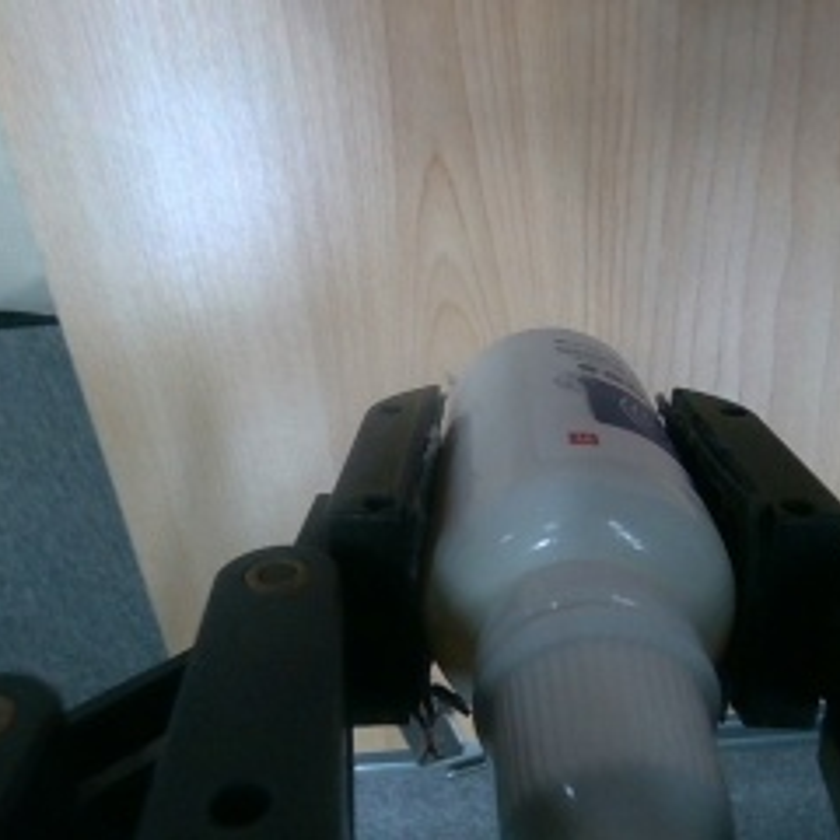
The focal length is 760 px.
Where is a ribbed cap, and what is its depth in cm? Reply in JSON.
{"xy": [600, 694], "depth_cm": 6.1}
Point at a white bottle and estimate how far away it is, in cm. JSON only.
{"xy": [579, 568], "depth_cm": 7.0}
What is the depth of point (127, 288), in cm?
24.1
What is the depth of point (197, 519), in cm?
27.8
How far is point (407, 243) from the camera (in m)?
0.241
